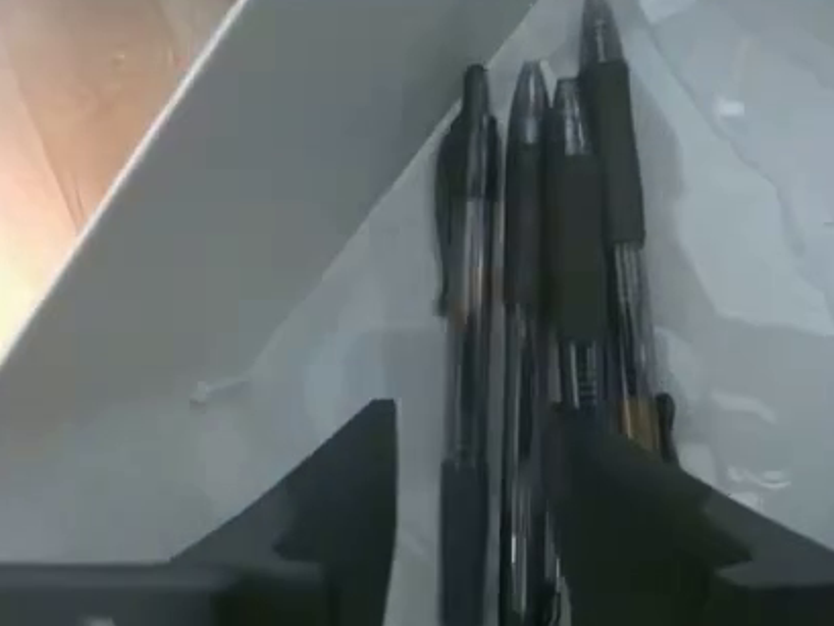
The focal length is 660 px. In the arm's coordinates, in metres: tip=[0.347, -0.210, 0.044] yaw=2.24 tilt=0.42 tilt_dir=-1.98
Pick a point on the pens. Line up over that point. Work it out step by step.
Pens: pixel (527, 341)
Going straight down, the gripper lands at: (485, 420)
Offset right in the image ~ 0.009 m
Offset up in the image ~ 0.018 m
Image right, in the arm's axes = (cos(yaw), sin(yaw)) = (cos(2.24), sin(2.24)) = (-0.620, 0.784)
Image up, in the arm's axes = (-sin(yaw), cos(yaw)) = (-0.784, -0.620)
Move = offset right * image right + offset up * image up = 0.009 * (-0.620, 0.784) + 0.018 * (-0.784, -0.620) = (-0.020, -0.004) m
Target = tip + move = (0.347, -0.210) + (-0.020, -0.004) = (0.327, -0.214) m
Length of the move = sqrt((-0.020)**2 + (-0.004)**2) = 0.02040 m
Lined up before the move (within 0.02 m)? 0.02040 >= 0.02, so no
